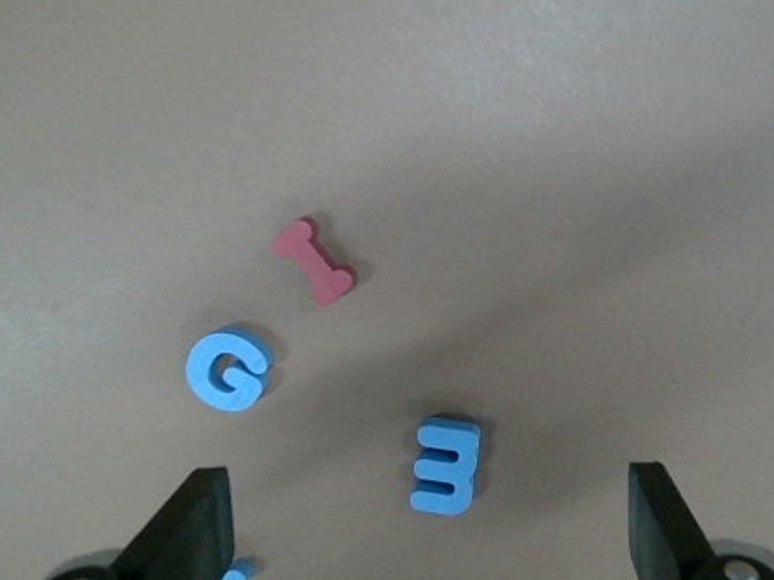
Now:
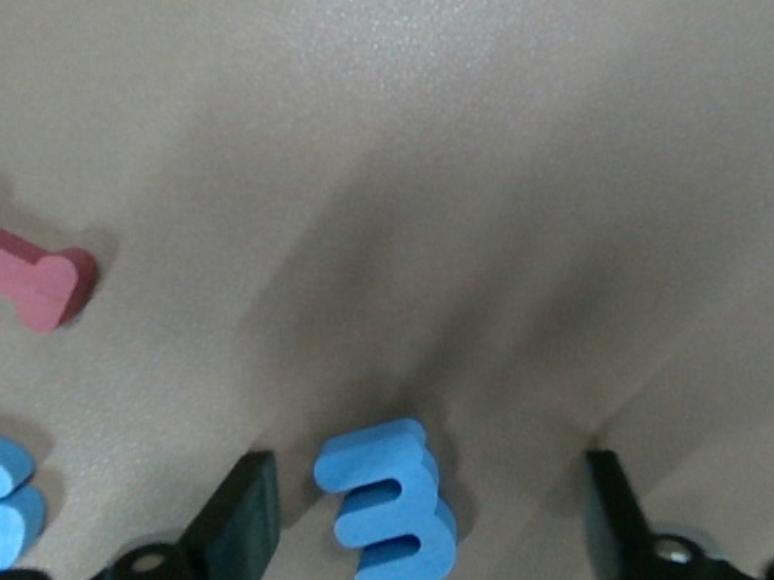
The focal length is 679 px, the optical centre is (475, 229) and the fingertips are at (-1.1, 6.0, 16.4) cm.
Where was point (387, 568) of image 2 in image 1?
[431, 496]
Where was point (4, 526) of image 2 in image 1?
[251, 389]
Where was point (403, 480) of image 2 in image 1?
[461, 454]
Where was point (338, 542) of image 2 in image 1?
[411, 471]
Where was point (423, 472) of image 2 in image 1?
[474, 455]
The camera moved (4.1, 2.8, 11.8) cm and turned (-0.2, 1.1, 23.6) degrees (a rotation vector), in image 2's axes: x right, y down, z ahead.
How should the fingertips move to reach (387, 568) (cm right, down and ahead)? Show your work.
In image 1: (431, 496)
Lens distortion: small
With the camera's turn undone = (431, 496) rotated by (0.2, -1.1, -23.6) degrees = (528, 491)
Parallax in x = 528 − 387 = 141 px
Pixels from centre = 528 − 475 = 53 px
Depth = (focal length × move right − pixels from centre × move ahead) / parallax = (679 × 4.1 − 53 × 11.8) / 141 = (2783.9 − 625.4) / 141 = 2158.5 / 141 = 15.3 cm
Right of the camera = (x − centre x) × depth / focal length = (387 − 475) × 15.3 / 679 = -2.0 cm
Down from the camera = (y − centre y) × depth / focal length = (568 − 229) × 15.3 / 679 = 7.6 cm
Offset = (right, down, depth) − fingertips = (-2.0, 7.6, 15.3) − (-1.1, 6.0, 16.4) = (-0.9, 1.6, -1.1) cm
Would closing now pinch that exact spot? maybe
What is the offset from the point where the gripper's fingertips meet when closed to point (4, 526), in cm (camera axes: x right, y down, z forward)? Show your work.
In image 1: (251, 389)
Lens distortion: small
With the camera's turn undone = (251, 389) rotated by (0.2, -1.1, -23.6) degrees = (320, 467)
Parallax in x = 320 − 4 = 316 px
Pixels from centre = 320 − 475 = -155 px
Depth = (focal length × move right − pixels from centre × move ahead) / parallax = (679 × 4.1 − (-155) × 11.8) / 316 = (2783.9 − (-1829)) / 316 = 4612.9 / 316 = 14.6 cm
Right of the camera ≈ -10.3 cm
Down from the camera ≈ 6.5 cm
Offset = (right, down, depth) − fingertips = (-10.3, 6.5, 14.6) − (-1.1, 6.0, 16.4) = (-9.2, 0.5, -1.8) cm
Would closing now pinch that exact spot? no
